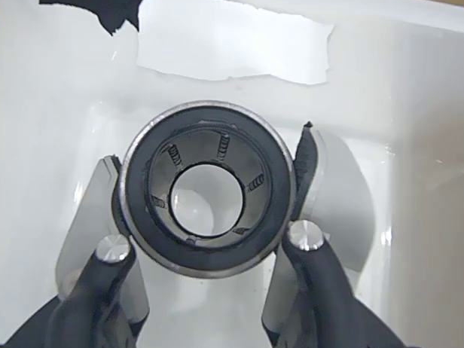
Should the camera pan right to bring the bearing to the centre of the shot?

No.

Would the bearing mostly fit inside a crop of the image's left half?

Yes.

